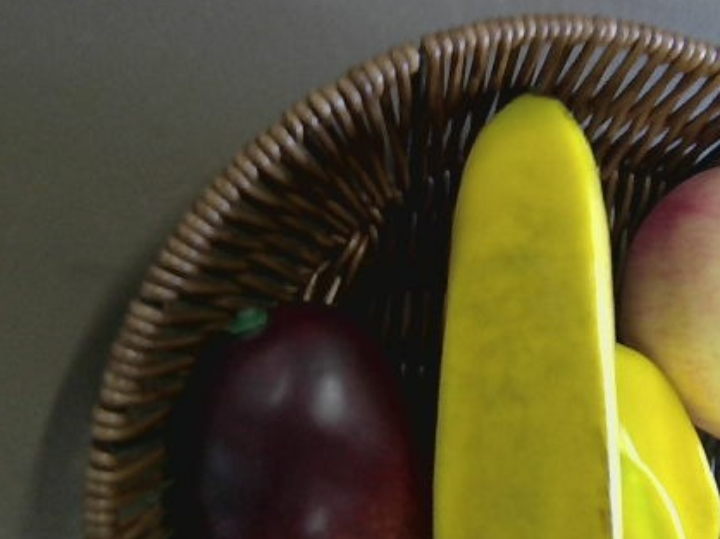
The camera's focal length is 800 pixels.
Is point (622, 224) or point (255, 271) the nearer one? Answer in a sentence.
Of point (622, 224) and point (255, 271), the shallower in depth is point (255, 271).
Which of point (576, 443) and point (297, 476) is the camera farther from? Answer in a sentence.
When point (576, 443) and point (297, 476) are compared by camera distance, the farther is point (297, 476).
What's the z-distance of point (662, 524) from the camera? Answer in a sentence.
In this image, the depth of point (662, 524) is roughly 0.187 metres.
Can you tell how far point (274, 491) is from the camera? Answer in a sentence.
Measured from the camera, point (274, 491) is 0.176 metres away.
